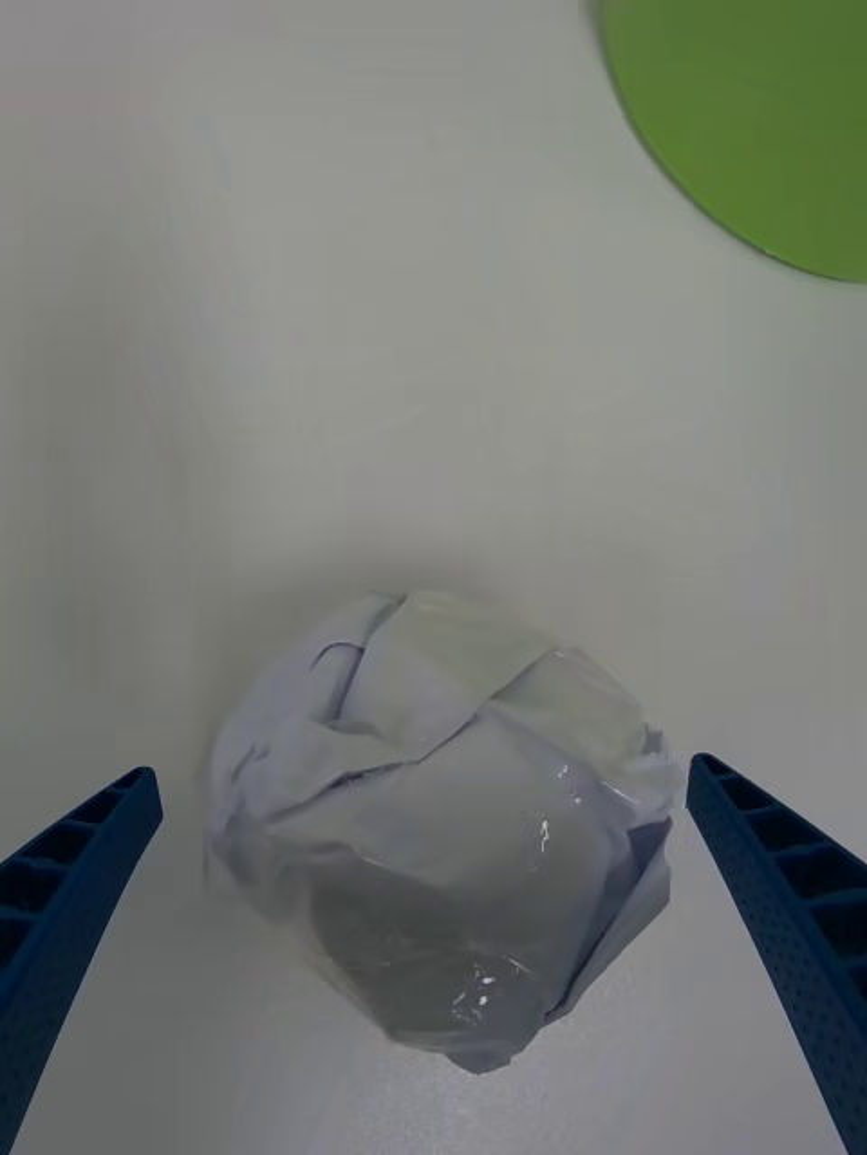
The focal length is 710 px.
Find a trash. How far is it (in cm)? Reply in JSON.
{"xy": [459, 827], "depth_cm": 9.7}
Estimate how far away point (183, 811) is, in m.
0.143
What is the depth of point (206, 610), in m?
0.154
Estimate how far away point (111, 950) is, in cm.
13.6
